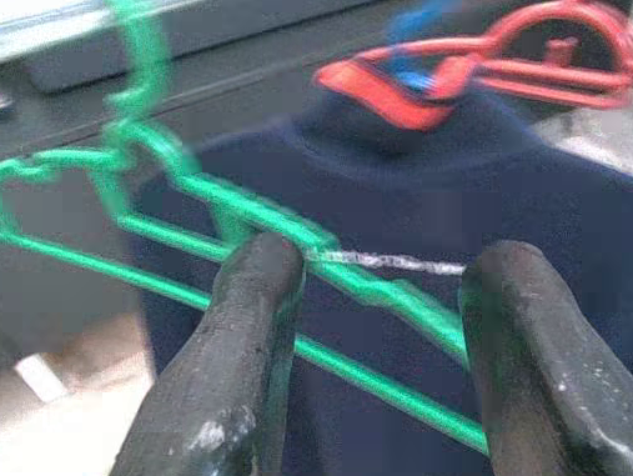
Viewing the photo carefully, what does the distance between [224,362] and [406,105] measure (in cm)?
15.7

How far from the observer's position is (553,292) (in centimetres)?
7.4

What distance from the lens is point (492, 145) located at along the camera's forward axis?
0.649 feet

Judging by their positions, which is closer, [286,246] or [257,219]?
[286,246]

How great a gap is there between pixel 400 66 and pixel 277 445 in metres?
0.164

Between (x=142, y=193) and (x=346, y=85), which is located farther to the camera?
(x=142, y=193)

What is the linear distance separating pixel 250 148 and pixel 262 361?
0.175 m

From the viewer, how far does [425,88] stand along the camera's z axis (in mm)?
193

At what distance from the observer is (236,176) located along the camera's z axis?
0.237m

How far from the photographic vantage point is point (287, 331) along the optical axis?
81mm

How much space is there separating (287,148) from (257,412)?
6.83 inches

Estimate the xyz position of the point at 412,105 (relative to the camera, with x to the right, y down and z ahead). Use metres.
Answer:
(0.038, -0.052, 0.196)

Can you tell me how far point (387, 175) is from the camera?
0.700 ft

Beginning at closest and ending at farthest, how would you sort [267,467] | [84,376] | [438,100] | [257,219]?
[267,467] < [438,100] < [257,219] < [84,376]

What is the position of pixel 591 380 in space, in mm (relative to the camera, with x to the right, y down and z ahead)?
(34, 18, 59)

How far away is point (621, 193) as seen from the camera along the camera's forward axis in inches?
7.76

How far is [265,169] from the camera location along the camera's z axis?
230 mm

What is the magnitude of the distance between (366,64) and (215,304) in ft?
0.487

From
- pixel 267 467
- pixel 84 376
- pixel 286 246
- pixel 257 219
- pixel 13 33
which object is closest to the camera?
pixel 267 467

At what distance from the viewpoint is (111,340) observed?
0.989 meters

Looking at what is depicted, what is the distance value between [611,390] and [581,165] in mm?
161

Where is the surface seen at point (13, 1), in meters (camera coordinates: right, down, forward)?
(-0.081, -0.063, 0.140)

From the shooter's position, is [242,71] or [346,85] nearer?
[346,85]
